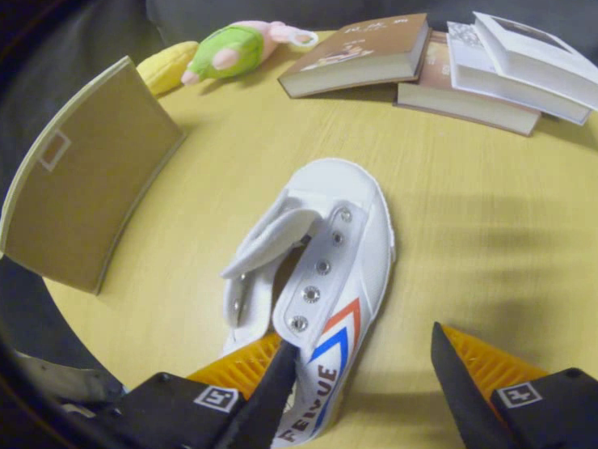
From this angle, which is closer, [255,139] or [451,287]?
[451,287]

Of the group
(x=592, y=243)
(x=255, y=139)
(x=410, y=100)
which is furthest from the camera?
(x=255, y=139)

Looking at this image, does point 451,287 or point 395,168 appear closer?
point 451,287

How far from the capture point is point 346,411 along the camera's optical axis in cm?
15.1

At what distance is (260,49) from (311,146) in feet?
0.847

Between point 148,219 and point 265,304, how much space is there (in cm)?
21.9

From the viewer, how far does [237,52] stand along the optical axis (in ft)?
1.006

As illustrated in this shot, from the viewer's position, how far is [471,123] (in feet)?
0.740

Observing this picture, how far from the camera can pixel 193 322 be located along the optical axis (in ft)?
0.714

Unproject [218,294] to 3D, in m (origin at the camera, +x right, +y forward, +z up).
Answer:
(-0.074, 0.222, -0.069)

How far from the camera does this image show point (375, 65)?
8.60 inches

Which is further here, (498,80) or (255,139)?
(255,139)

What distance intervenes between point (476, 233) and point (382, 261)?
91 millimetres

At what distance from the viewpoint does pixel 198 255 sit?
0.246 meters

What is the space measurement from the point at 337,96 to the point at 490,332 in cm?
32.9

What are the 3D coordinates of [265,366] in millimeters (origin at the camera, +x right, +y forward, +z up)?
(-21, 109, -76)

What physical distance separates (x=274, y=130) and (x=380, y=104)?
127mm

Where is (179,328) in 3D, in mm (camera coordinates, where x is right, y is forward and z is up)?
(-122, 219, -109)

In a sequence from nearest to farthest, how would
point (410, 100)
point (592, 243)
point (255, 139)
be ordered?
point (592, 243) → point (410, 100) → point (255, 139)

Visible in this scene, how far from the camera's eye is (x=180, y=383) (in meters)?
0.077

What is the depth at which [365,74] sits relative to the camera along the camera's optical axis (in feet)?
0.767

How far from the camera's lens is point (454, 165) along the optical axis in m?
0.209

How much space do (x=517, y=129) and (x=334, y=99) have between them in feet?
0.723
